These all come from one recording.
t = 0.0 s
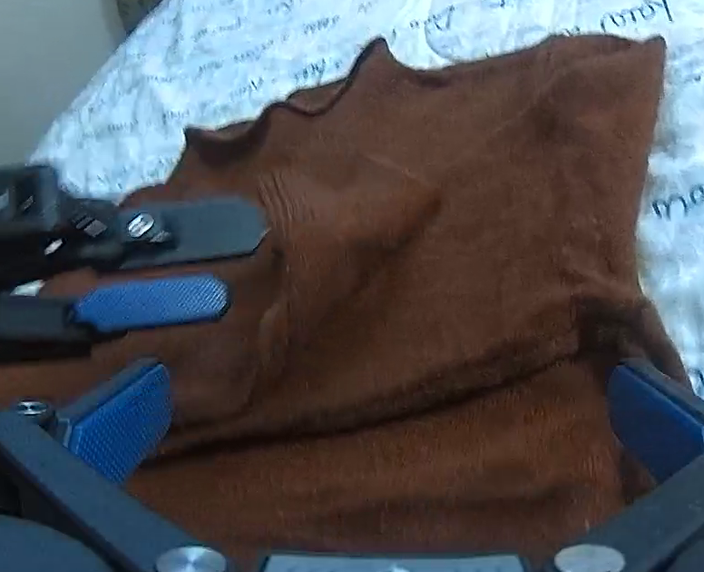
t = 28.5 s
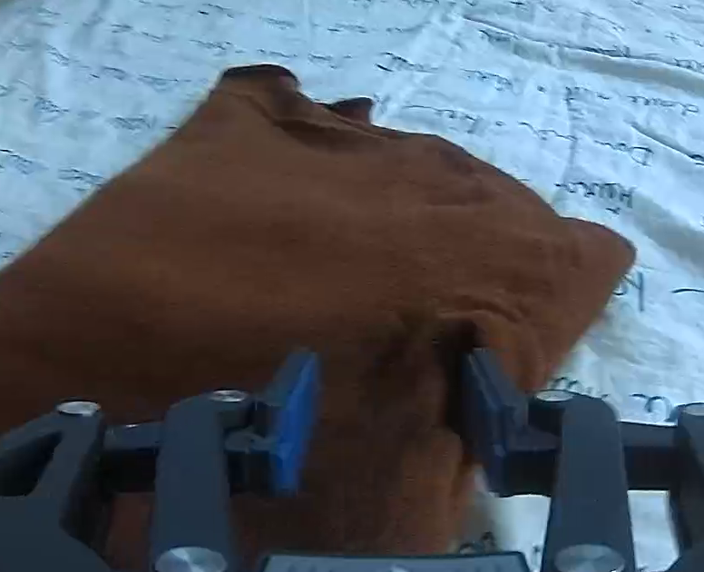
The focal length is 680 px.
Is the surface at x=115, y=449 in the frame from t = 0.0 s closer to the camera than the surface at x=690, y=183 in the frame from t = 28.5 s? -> yes
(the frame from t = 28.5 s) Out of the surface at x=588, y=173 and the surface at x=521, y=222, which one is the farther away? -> the surface at x=588, y=173
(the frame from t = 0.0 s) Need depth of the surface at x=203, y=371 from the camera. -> 273 mm
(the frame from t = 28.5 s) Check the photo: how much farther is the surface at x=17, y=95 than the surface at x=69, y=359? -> 256 mm
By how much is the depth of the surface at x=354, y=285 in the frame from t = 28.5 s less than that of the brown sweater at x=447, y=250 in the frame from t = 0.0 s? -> 32 mm
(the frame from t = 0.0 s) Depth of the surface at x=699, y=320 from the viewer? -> 178 mm
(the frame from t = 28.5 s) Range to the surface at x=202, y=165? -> 293 mm
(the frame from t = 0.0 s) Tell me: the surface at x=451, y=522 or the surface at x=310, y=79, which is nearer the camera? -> the surface at x=451, y=522
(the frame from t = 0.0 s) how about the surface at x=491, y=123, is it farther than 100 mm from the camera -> yes
